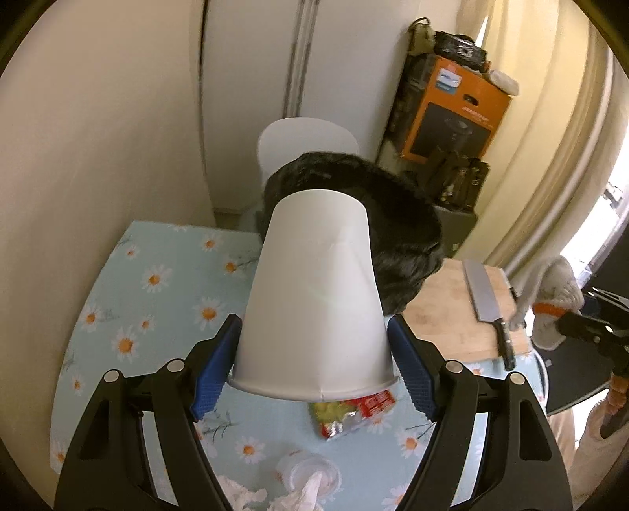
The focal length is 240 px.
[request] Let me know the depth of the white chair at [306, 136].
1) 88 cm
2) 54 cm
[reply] 1
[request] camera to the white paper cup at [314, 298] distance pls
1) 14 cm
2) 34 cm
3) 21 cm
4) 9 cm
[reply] 4
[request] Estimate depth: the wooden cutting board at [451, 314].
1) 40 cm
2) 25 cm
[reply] 1
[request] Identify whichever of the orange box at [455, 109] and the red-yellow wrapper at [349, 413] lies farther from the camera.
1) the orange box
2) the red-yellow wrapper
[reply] 1
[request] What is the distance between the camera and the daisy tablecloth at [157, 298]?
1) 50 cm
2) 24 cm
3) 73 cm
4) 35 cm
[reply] 4
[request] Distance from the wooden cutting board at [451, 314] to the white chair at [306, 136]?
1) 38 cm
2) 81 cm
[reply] 2
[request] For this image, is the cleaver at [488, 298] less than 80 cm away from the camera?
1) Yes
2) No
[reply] 1
